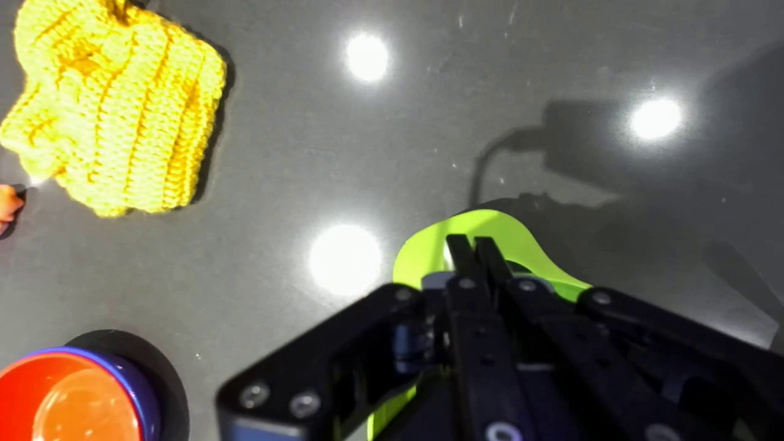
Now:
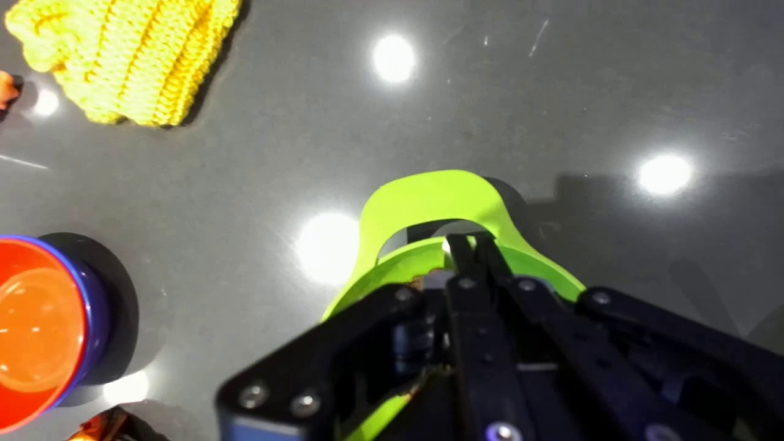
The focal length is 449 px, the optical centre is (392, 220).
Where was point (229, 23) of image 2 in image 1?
[218, 95]
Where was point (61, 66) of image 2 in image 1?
[62, 171]
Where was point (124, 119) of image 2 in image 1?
[133, 209]
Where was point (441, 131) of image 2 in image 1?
[450, 161]
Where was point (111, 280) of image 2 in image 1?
[152, 368]
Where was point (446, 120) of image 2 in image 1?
[453, 149]
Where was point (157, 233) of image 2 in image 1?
[188, 314]
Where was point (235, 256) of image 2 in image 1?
[270, 323]
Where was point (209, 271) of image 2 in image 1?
[247, 342]
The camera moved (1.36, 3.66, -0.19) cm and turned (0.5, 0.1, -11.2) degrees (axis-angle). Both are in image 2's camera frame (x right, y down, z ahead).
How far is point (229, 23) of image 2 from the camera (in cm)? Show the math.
Match in image 1: (218, 95)
Lens distortion: small
Without the rotation = (218, 95) rotated by (-0.5, -0.1, 11.2) degrees = (245, 68)
Parallax in y = 68 - 23 = 45 px
Pixels from centre = 68 - 220 = -152 px
Depth = (focal length × move down - pixels from centre × move ahead) / parallax = (449 × 3.66 - (-152) × (-0.19)) / 45 = (1643.34 - 28.88) / 45 = 1614.46 / 45 = 35.9 cm
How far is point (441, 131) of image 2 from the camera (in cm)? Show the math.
Match in image 1: (450, 161)
Lens distortion: small
Without the rotation = (450, 161) rotated by (-0.5, -0.1, 11.2) degrees = (459, 177)
Parallax in y = 177 - 131 = 46 px
Pixels from centre = 177 - 220 = -43 px
Depth = (focal length × move down - pixels from centre × move ahead) / parallax = (449 × 3.66 - (-43) × (-0.19)) / 46 = (1643.34 - 8.17) / 46 = 1635.17 / 46 = 35.5 cm
